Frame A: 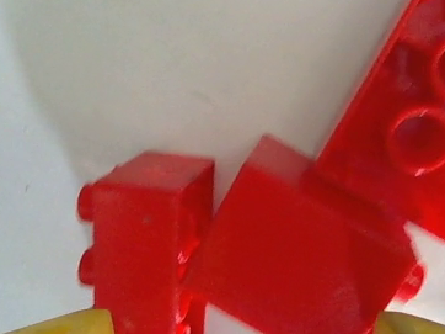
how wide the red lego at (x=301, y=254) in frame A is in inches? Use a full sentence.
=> The red lego at (x=301, y=254) in frame A is approximately 1.5 inches in width.
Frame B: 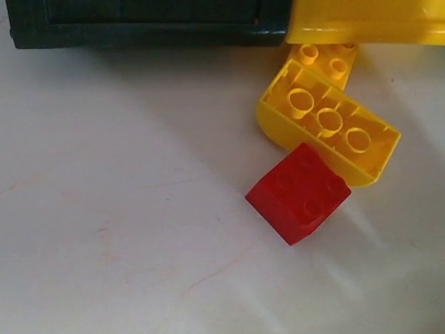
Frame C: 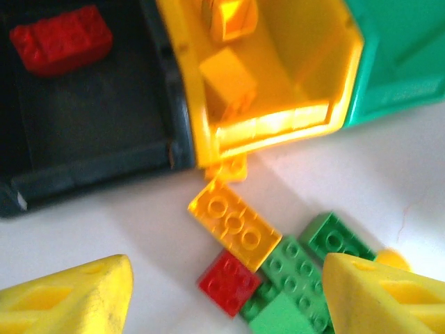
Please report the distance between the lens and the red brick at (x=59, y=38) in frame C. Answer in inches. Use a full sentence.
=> The photo places the red brick at (x=59, y=38) in frame C at a depth of 7.9 inches.
